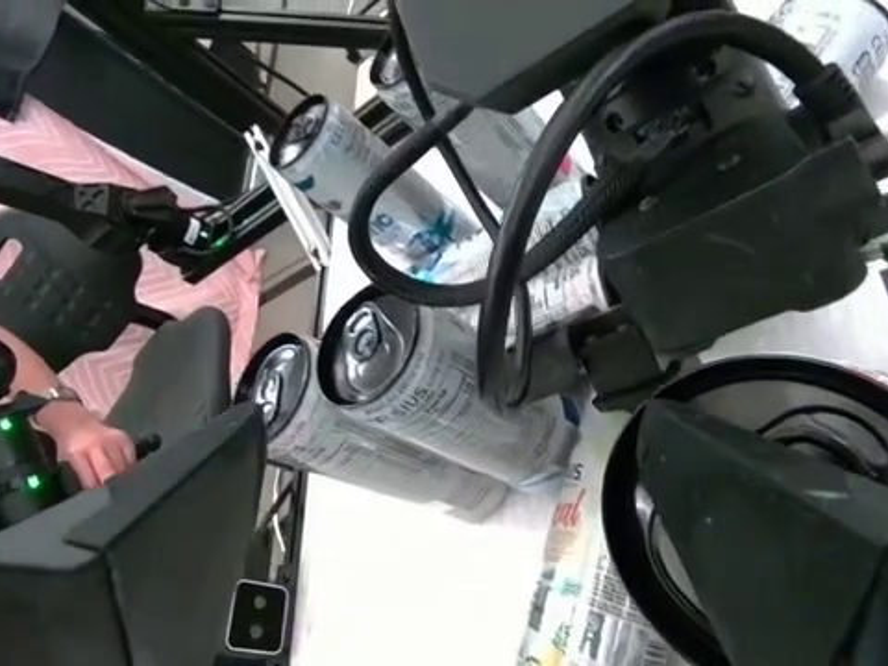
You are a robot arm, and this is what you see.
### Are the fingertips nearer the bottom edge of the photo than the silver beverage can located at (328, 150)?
Yes.

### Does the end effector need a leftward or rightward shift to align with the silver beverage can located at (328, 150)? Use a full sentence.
To bring the tool in line with the silver beverage can located at (328, 150), nudge it left.

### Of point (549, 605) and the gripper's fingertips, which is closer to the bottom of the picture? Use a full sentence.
Point (549, 605) is closer to the bottom edge than the gripper's fingertips.

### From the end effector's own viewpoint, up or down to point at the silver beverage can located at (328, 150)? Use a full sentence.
Seen from the hand camera, aiming at the silver beverage can located at (328, 150) calls for a shift up.

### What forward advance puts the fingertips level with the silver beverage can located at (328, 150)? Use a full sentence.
The forward offset of the silver beverage can located at (328, 150) from the gripper's fingertips along the tool axis is 0.268 m.

